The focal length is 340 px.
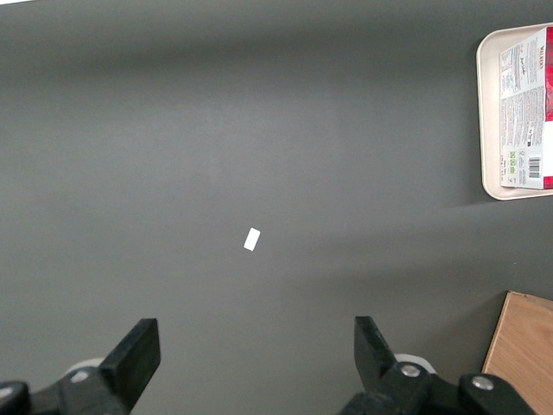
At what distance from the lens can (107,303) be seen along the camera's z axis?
597mm

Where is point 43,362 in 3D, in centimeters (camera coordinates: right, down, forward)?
(-43.5, 27.8, 61.6)

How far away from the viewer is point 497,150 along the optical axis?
1.723ft

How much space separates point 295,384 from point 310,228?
0.291 m

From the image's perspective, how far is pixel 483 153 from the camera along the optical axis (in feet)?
1.746

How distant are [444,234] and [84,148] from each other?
622 millimetres

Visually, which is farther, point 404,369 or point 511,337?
point 511,337

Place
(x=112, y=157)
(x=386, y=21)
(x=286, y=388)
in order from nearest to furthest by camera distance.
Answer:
(x=386, y=21)
(x=112, y=157)
(x=286, y=388)

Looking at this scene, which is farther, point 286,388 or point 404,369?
point 286,388

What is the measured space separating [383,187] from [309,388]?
386 mm

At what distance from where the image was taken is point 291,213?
0.563 m

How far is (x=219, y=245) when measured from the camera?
575 millimetres

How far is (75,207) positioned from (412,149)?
1.890 feet

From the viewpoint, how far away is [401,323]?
58.2 centimetres

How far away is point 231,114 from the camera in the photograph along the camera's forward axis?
0.549 meters

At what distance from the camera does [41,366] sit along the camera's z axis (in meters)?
0.617

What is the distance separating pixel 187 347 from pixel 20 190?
0.399m

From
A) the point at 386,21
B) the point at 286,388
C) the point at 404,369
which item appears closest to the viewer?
the point at 404,369

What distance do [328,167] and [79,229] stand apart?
1.449ft

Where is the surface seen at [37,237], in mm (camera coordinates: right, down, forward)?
(-423, 44, 583)

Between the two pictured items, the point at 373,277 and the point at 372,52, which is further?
the point at 373,277

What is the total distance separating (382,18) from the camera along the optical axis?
0.518 m

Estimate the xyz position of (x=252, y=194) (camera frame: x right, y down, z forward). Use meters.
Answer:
(-0.044, -0.030, 0.563)
